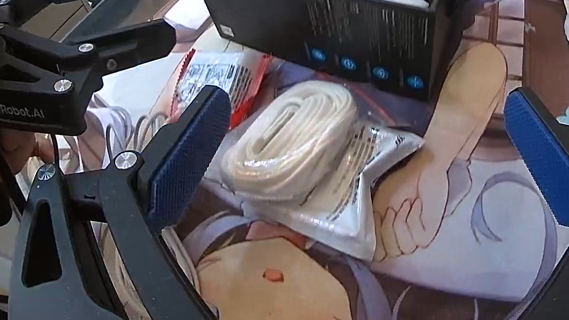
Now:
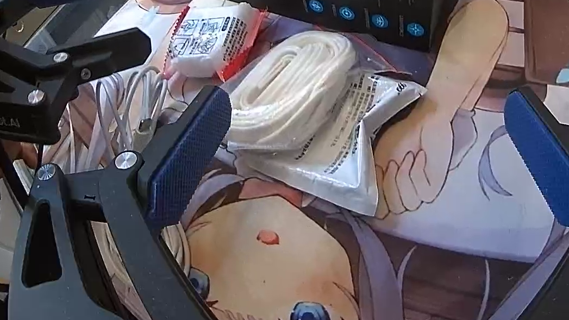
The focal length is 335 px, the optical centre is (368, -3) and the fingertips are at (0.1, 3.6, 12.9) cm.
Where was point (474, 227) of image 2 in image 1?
[465, 269]
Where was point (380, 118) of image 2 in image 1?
[379, 168]
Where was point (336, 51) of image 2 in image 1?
[338, 106]
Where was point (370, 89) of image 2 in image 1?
[370, 141]
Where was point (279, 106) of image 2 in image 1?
[283, 160]
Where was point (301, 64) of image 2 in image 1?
[304, 117]
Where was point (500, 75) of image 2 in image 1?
[496, 125]
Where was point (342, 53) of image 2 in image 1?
[344, 108]
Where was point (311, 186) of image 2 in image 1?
[313, 231]
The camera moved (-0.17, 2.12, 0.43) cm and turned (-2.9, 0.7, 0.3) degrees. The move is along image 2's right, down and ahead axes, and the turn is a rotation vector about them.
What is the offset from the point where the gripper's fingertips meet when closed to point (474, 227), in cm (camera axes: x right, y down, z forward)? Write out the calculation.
Match in image 1: (465, 269)
Lens distortion: too large to triangulate
Depth ≈ 11.7 cm
Right of the camera ≈ 4.7 cm
Down from the camera ≈ 10.2 cm
From the fingertips = (right, down, depth) - fingertips = (4.7, 10.2, 11.7) - (0.1, 3.6, 12.9) = (4.6, 6.6, -1.2) cm
If I closed now, would that point be between the fingertips? no
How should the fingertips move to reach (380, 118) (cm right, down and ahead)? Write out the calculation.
Match in image 1: (379, 168)
Lens distortion: too large to triangulate
Depth ≈ 15.3 cm
Right of the camera ≈ 0.6 cm
Down from the camera ≈ 5.8 cm
From the fingertips = (right, down, depth) - fingertips = (0.6, 5.8, 15.3) - (0.1, 3.6, 12.9) = (0.5, 2.2, 2.4) cm
If I closed now, would that point be between the fingertips? no
